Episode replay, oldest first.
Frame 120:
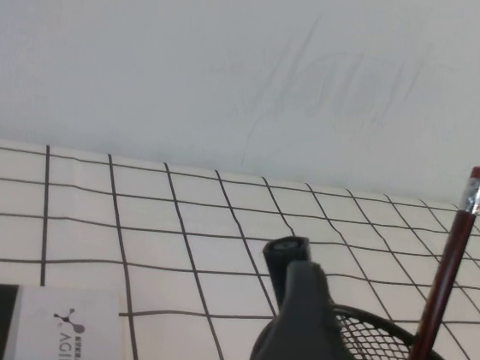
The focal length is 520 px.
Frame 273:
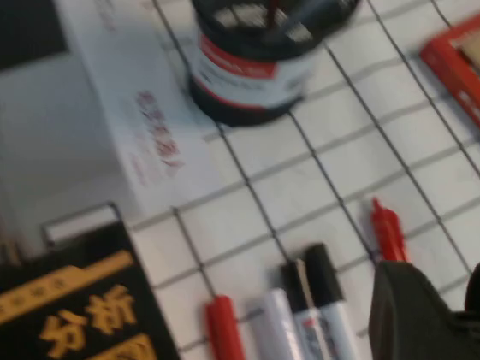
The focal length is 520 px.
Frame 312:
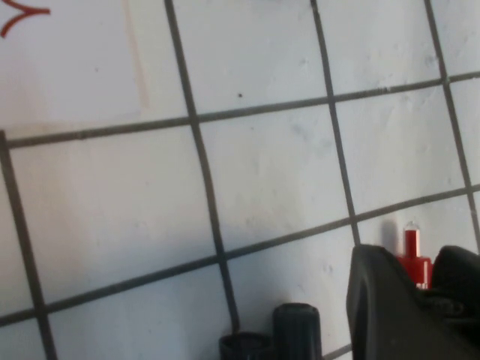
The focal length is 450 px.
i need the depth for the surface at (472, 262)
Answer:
~0.103 m
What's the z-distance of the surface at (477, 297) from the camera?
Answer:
~0.094 m
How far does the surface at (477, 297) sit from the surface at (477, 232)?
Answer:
~0.086 m
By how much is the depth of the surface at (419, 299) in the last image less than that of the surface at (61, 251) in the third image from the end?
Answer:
0.209 m
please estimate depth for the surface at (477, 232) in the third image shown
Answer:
~0.170 m
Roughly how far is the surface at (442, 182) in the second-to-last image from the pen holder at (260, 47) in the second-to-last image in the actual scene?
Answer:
~0.156 m
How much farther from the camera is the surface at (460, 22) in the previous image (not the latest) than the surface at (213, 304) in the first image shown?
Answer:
0.073 m
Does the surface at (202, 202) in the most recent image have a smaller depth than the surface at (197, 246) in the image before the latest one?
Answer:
Yes
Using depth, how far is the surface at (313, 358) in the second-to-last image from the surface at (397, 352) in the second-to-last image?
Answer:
~0.210 m
